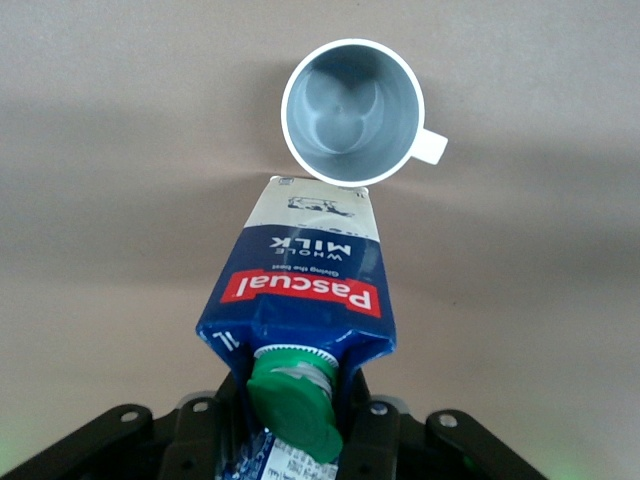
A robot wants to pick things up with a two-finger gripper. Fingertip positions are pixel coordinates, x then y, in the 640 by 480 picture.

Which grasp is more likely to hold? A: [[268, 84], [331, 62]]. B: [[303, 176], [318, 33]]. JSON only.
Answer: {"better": "B", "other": "finger_hits_object"}

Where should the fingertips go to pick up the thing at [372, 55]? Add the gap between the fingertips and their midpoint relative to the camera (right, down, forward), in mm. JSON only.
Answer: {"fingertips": [[303, 176], [324, 30]], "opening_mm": 90, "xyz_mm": [-6, -87, 247]}

